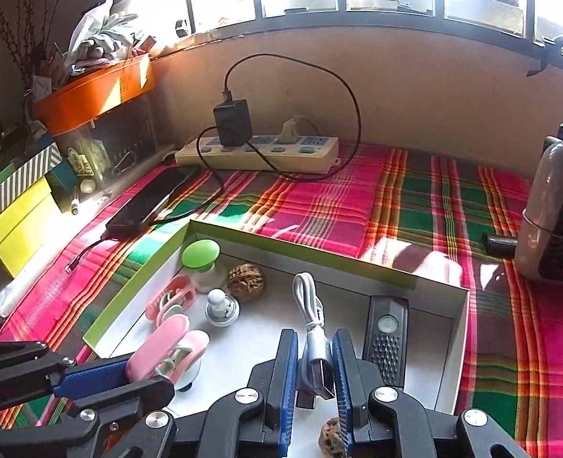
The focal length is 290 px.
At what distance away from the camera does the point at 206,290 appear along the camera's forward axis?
0.236m

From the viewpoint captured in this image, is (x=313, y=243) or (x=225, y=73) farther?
(x=225, y=73)

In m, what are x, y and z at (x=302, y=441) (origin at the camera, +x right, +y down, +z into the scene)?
(0.009, 0.120, 0.136)

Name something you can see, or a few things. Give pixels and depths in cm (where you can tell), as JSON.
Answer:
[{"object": "black remote", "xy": [385, 333], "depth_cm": 16.0}, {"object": "white USB cable", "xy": [310, 326]}]

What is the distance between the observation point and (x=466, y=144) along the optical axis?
371mm

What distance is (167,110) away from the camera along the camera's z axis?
0.555 meters

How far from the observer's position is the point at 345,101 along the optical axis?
16.58 inches

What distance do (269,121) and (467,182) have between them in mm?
335

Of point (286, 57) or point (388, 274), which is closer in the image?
point (388, 274)

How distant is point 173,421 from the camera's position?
63 mm

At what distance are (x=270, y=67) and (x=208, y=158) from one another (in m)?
0.181

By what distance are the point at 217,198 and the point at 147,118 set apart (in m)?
0.322

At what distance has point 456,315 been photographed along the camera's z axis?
0.171m

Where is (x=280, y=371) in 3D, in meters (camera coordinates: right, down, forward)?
(-0.001, 0.046, 0.087)

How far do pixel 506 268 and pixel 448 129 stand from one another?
0.825 ft

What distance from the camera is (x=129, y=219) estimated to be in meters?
0.335

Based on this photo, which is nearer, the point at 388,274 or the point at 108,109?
the point at 388,274

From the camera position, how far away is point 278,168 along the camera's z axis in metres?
0.393
